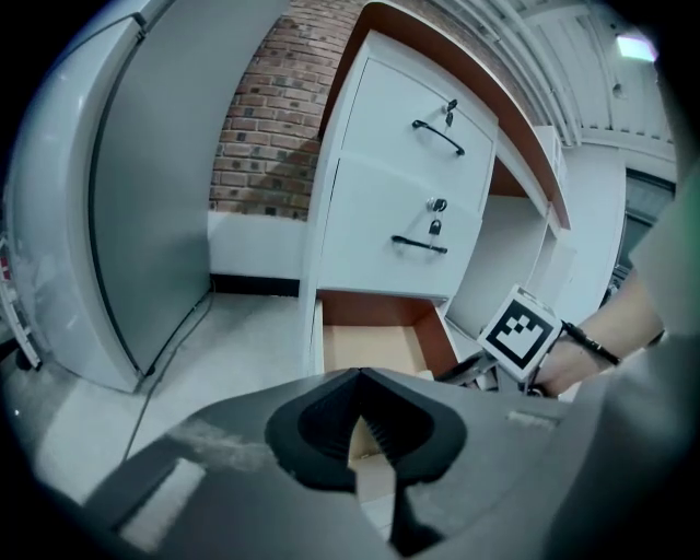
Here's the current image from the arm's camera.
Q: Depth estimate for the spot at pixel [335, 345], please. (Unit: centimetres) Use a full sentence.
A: The spot at pixel [335, 345] has a depth from the camera of 34.4 cm.
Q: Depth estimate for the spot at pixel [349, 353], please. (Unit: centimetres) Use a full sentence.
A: The spot at pixel [349, 353] has a depth from the camera of 33.8 cm.
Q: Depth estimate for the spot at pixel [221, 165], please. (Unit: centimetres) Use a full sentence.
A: The spot at pixel [221, 165] has a depth from the camera of 46.6 cm.
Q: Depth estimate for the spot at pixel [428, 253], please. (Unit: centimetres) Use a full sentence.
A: The spot at pixel [428, 253] has a depth from the camera of 26.8 cm.
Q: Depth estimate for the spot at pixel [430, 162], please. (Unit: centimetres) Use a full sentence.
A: The spot at pixel [430, 162] has a depth from the camera of 21.0 cm.
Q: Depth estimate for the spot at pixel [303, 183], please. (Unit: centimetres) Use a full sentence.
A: The spot at pixel [303, 183] has a depth from the camera of 60.1 cm.
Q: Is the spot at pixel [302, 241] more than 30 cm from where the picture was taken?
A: Yes.
